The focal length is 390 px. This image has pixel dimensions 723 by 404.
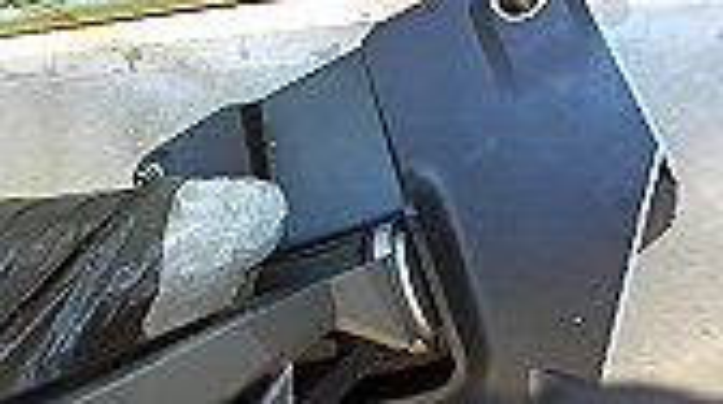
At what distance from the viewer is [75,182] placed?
1119 millimetres

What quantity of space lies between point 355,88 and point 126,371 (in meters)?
0.428

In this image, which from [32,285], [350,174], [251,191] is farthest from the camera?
[350,174]

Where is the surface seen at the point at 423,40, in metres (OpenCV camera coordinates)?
(0.071, -0.180, 0.431)

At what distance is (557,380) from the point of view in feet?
0.302

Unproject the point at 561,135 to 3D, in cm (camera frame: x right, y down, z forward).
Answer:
(18.7, -6.2, 35.9)

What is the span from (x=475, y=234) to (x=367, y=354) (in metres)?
0.163

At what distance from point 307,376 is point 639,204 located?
303 millimetres

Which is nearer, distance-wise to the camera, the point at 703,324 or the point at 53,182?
the point at 703,324

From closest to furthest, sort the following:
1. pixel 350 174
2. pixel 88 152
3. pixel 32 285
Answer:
pixel 32 285 < pixel 350 174 < pixel 88 152

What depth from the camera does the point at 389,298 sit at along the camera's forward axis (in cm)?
31.2

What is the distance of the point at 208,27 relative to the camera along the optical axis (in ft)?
2.954

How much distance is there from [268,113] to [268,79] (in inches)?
11.89

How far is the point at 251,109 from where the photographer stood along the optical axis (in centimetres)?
58.3

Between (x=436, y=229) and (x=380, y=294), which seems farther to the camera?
(x=436, y=229)

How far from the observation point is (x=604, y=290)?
33.2 centimetres

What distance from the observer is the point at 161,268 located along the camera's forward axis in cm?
27.6

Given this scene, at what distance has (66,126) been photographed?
3.716 ft

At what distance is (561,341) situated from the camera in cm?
33.9

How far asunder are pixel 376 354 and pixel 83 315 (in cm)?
20.1

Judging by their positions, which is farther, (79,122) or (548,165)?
(79,122)

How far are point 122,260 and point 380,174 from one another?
272 mm

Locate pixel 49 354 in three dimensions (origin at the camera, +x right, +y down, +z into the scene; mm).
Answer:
(-196, 97, 245)
